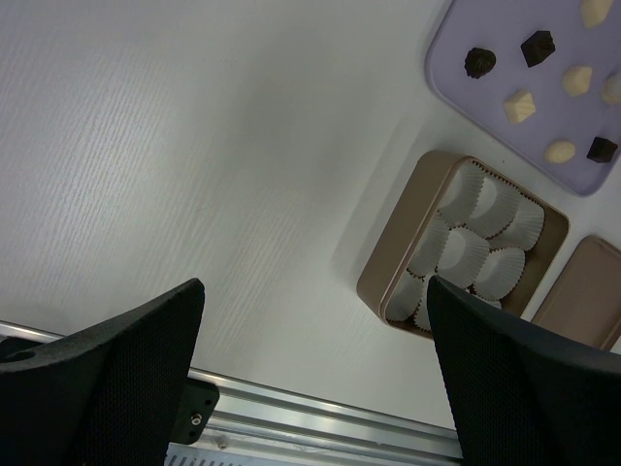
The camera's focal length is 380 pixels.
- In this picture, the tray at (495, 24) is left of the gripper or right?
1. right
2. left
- 1
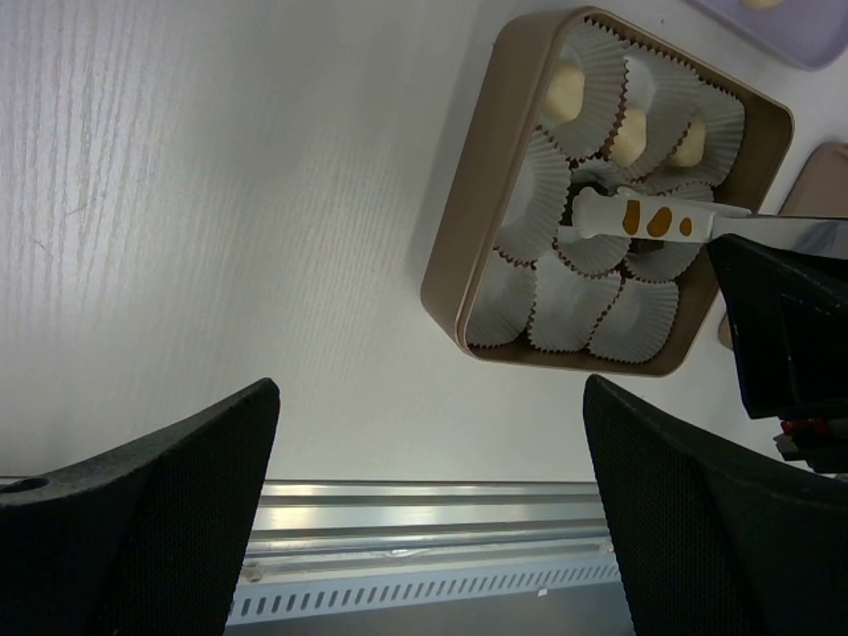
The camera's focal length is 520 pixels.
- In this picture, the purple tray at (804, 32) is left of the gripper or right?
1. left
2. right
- 2
